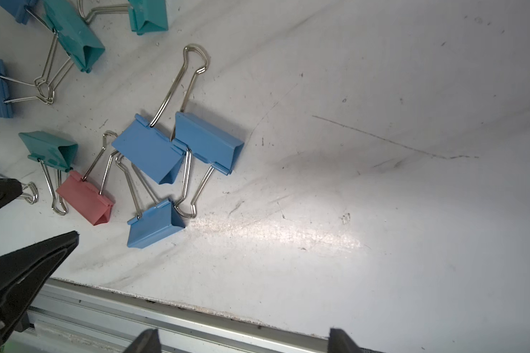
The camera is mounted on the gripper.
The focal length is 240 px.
### the move, not forward, that aims the claw at the teal clip at column 79, row 40?
A: right 13 centimeters / down 11 centimeters
B: right 13 centimeters / up 11 centimeters
C: left 13 centimeters / down 11 centimeters
D: left 13 centimeters / up 11 centimeters
D

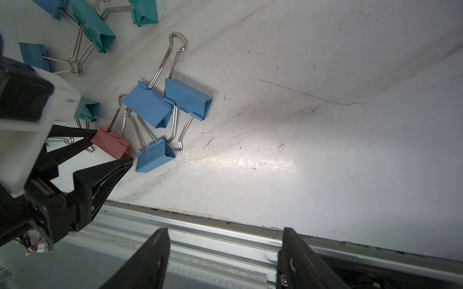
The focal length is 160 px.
### the move, not forward, that aims the claw at the teal clip at column 87, row 106?
A: left 19 centimeters / down 3 centimeters
B: right 19 centimeters / up 3 centimeters
C: left 19 centimeters / up 3 centimeters
D: right 19 centimeters / down 3 centimeters
C

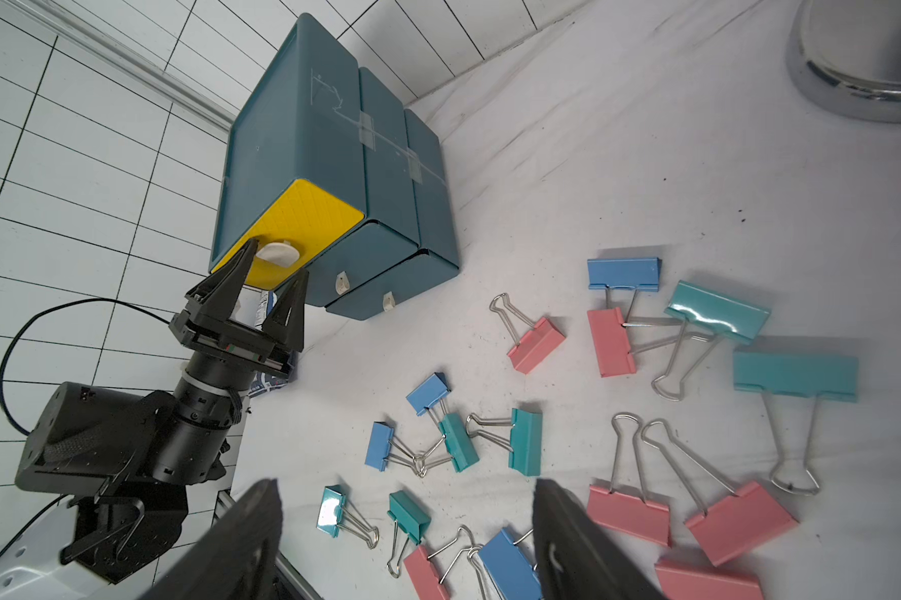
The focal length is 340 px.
### the move, not forward, that aims the claw at the pink binder clip at column 747, row 517?
A: left 21 centimeters / down 11 centimeters
B: right 21 centimeters / down 11 centimeters
C: left 21 centimeters / up 11 centimeters
D: right 21 centimeters / up 11 centimeters
B

